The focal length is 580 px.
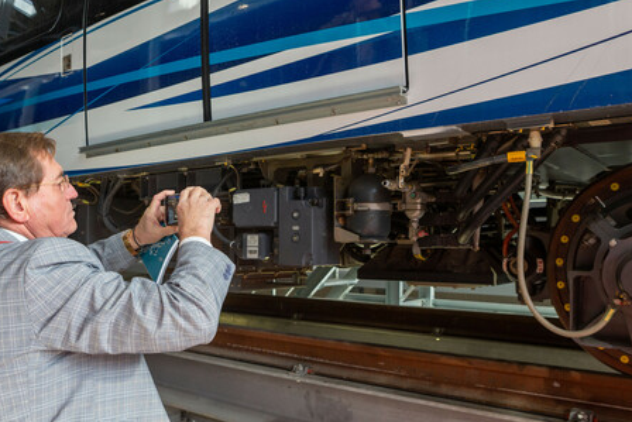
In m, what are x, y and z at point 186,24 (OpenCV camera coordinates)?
(-0.63, -0.90, 2.78)

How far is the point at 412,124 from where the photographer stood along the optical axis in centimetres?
205

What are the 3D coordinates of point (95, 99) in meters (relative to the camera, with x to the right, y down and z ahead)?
(-1.25, -0.63, 3.21)

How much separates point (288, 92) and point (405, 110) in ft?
1.84

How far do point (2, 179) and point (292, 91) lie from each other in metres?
1.26

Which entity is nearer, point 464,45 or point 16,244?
point 16,244

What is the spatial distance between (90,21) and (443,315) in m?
2.70

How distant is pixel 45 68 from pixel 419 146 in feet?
8.27

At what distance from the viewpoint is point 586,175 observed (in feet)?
10.3

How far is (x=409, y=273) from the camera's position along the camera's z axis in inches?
119

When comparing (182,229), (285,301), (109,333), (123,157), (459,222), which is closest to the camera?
(109,333)

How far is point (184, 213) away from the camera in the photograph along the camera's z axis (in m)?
1.55

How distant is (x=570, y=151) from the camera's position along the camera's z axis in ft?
8.45

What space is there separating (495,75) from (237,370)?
77.4 inches

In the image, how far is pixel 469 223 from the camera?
2360mm

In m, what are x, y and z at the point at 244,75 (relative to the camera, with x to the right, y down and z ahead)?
(-0.32, -0.60, 2.56)

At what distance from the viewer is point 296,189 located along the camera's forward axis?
2718 millimetres

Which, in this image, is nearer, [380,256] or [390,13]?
[390,13]

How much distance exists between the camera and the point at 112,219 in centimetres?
383

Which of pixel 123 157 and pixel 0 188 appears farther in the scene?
pixel 123 157

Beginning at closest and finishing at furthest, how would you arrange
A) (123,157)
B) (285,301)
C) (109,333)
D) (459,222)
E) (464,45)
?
1. (109,333)
2. (464,45)
3. (459,222)
4. (123,157)
5. (285,301)

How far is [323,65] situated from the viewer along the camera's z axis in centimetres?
231

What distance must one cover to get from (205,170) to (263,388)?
1146mm
